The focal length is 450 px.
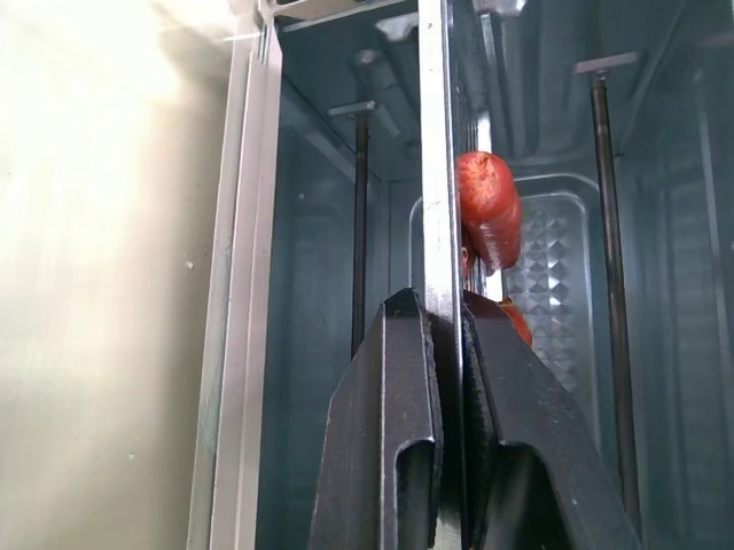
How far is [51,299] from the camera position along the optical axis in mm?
128

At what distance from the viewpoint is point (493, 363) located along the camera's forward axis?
67mm

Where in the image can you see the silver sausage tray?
[549,269]

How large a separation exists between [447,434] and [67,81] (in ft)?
0.49

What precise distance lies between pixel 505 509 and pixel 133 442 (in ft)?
0.44

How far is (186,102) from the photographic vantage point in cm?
18.3

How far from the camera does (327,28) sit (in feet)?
0.61

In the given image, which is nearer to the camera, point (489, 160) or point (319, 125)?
point (489, 160)

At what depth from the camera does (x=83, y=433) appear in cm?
13.4

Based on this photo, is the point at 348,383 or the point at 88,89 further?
the point at 88,89

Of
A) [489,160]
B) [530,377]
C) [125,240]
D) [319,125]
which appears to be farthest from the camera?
[319,125]

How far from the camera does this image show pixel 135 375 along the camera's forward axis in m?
0.15

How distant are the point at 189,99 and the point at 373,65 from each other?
8.3 cm

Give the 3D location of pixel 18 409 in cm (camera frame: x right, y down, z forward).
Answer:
(-9.0, 3.6, 11.8)

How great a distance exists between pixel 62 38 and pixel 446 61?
12.0 centimetres

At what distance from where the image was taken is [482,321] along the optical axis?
75 mm

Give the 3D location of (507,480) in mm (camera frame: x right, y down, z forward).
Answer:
(19, 27, 58)

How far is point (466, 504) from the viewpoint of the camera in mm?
67
